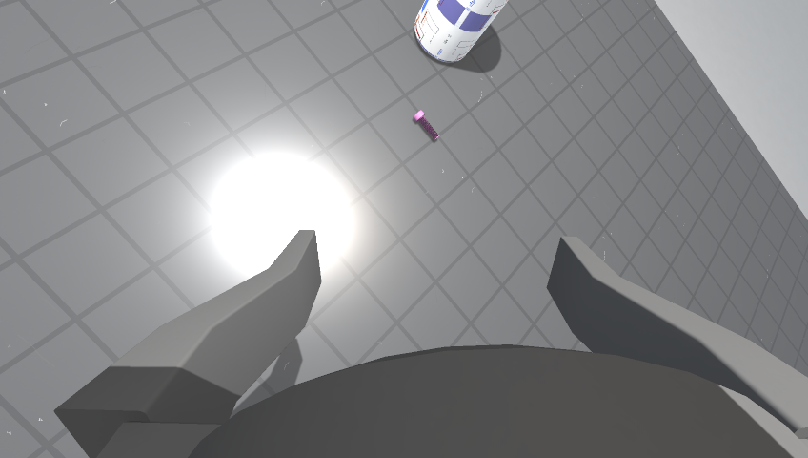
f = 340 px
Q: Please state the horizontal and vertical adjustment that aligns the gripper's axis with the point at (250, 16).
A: 123 millimeters left, then 76 millimeters up
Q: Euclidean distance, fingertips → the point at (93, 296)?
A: 196 millimeters
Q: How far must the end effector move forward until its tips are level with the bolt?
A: 190 millimeters
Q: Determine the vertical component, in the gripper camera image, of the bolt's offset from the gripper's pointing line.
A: 3 millimeters up
